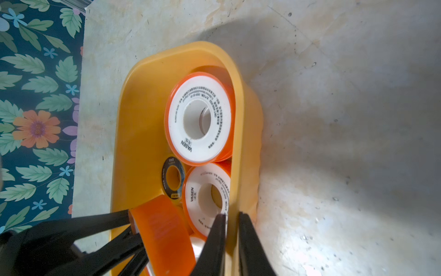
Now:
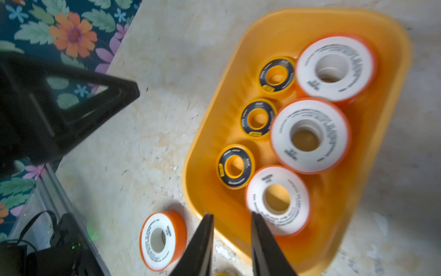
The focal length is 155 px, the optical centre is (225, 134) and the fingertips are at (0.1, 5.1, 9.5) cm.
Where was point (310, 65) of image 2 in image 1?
[179, 120]
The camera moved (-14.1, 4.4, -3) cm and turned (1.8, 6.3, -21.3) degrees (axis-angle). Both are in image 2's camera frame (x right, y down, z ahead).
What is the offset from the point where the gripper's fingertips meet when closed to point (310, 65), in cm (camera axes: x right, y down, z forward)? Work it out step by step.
Match in image 1: (179, 120)
Lens distortion: small
Without the rotation = (179, 120) rotated by (-1.8, -6.3, 21.3) degrees = (168, 105)
Disparity in x = 168 - 310 = -142 px
Pixels from centre = 168 - 225 = -57 px
Depth = (focal length * move right - pixels from centre * move ahead) / disparity = (155 * (-14.1) - (-57) * (-3)) / (-142) = (-2185.5 - 171) / (-142) = -2356.5 / (-142) = 16.6 cm
Right of the camera: about 9.1 cm
Down from the camera: about -7.0 cm
From the fingertips = (right, down, depth) - fingertips = (9.1, -7.0, 16.6) - (0.1, 5.1, 9.5) = (9.0, -12.1, 7.1) cm
If I closed now, would that point be between the fingertips? no
